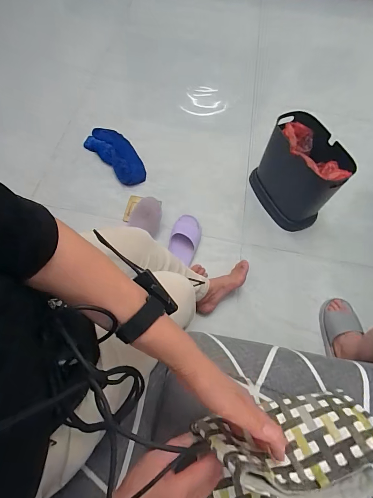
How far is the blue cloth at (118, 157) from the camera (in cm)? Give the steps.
Edge pixels: (92, 130), (144, 181)
True span ≈ 30.0 cm
Apparent span = sqrt((144 - 92)^2 + (181 - 130)^2) = 73 px
Focal length ≈ 300 px
Depth = focal length * true span / apparent span = 300 * 30.0 / 73 = 123.3 cm
